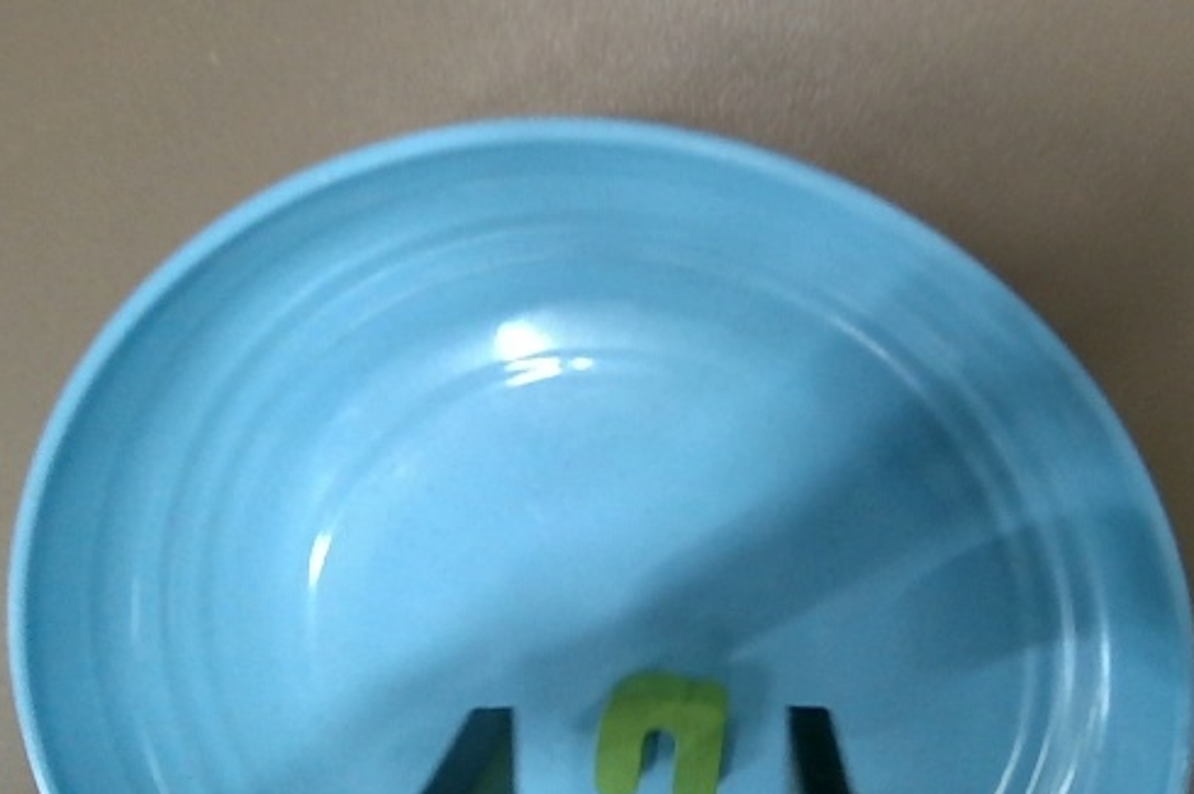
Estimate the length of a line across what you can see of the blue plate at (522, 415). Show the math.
Actual span ≈ 18.3 cm
Edge pixels: (14, 552), (1169, 539)
Span in the image = √((1169 - 14)² + (552 - 539)²) = 1155 px
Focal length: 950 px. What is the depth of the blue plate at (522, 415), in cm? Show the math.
Depth = focal length · actual span / span in the image = 950 · 18.3 / 1155 = 15.1 cm
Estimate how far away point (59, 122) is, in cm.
16.2
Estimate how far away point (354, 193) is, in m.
0.139
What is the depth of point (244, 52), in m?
0.158
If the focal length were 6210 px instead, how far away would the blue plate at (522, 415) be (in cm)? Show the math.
Depth = focal length · actual span / span in the image = 6210 · 18.3 / 1155 = 98.4 cm
